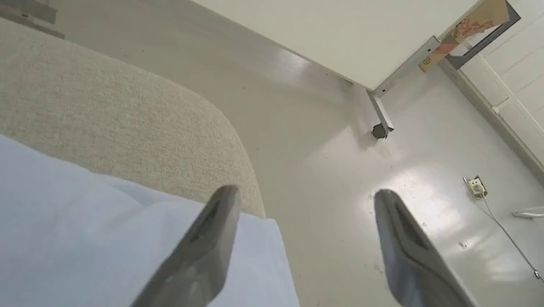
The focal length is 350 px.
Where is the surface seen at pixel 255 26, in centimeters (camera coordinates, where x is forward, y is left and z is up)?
(103.9, 4.3, 36.7)

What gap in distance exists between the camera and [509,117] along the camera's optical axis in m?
2.62

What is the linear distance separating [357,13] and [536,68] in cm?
214.3

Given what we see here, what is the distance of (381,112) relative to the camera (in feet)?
4.24

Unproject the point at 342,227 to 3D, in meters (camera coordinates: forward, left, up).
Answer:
(0.917, -0.188, -0.195)

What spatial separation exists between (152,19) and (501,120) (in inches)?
103.92

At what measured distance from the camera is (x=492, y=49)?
254.7 centimetres

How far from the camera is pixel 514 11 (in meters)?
2.27

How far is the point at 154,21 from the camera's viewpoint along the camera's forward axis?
36.91 inches

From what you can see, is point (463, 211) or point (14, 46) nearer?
point (14, 46)

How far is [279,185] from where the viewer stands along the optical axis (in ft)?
2.85

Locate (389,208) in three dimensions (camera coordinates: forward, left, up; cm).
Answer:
(9.6, -3.3, -1.5)

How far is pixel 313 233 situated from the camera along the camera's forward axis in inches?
33.17

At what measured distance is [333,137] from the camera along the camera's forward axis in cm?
114.4

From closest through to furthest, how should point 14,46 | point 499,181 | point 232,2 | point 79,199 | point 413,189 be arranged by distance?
point 79,199, point 14,46, point 232,2, point 413,189, point 499,181

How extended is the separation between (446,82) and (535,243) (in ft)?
4.08

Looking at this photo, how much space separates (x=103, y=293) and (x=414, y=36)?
48.42 inches

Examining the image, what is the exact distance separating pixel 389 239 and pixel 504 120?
3107mm

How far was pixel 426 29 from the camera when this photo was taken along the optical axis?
3.784 feet

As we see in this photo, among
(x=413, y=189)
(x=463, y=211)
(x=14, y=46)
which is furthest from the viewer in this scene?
(x=463, y=211)

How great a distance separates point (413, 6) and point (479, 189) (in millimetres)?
987

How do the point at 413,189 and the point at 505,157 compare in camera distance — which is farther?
the point at 505,157

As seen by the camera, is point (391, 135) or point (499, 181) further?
point (499, 181)
